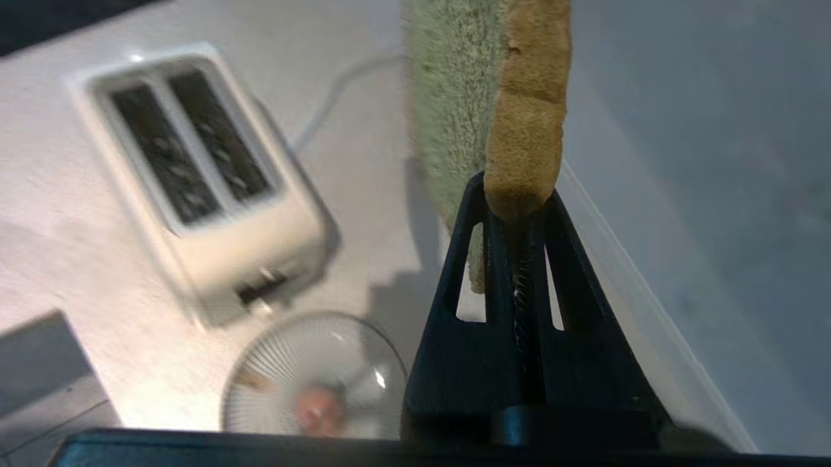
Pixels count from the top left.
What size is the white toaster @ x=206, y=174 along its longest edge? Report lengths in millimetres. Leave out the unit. 228
